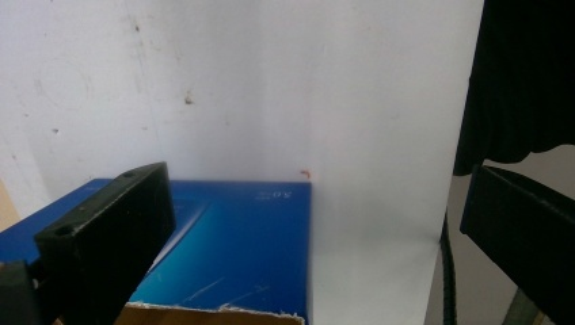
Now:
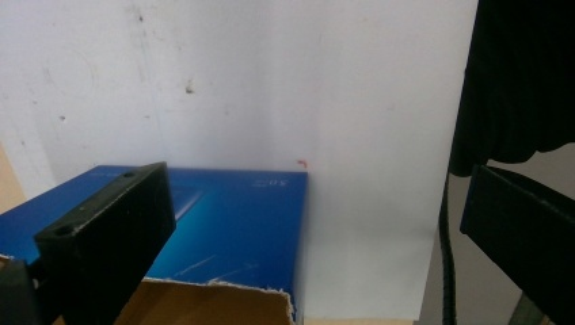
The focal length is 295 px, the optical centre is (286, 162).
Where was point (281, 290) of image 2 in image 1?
[295, 314]
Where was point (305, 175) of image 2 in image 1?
[309, 185]
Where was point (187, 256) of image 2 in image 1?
[195, 279]
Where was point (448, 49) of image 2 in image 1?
[452, 58]
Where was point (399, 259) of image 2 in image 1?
[403, 266]
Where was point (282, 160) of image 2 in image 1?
[285, 170]
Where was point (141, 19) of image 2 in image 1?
[138, 29]
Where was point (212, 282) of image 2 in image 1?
[222, 308]
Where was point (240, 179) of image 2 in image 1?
[243, 191]
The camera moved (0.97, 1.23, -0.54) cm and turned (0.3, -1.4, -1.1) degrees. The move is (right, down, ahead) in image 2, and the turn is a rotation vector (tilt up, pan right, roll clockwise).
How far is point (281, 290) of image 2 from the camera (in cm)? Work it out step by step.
In image 1: (295, 314)
Lens distortion: small
Corrected for the turn = (295, 314) rotated by (-0.3, 1.4, 1.1) degrees = (299, 316)
Disparity in y = 316 - 290 = 26 px
Pixels from centre = 316 - 162 = 154 px
Depth = (focal length * move down - pixels from centre * move ahead) / disparity = (295 * 1.23 - 154 * (-0.54)) / 26 = (362.85 - (-83.16)) / 26 = 446.01 / 26 = 17.2 cm
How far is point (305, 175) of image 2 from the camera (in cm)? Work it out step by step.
In image 1: (309, 185)
Lens distortion: small
Corrected for the turn = (309, 185) rotated by (-0.3, 1.4, 1.1) degrees = (316, 187)
Disparity in y = 187 - 175 = 12 px
Pixels from centre = 187 - 162 = 25 px
Depth = (focal length * move down - pixels from centre * move ahead) / disparity = (295 * 1.23 - 25 * (-0.54)) / 12 = (362.85 - (-13.5)) / 12 = 376.35 / 12 = 31.4 cm
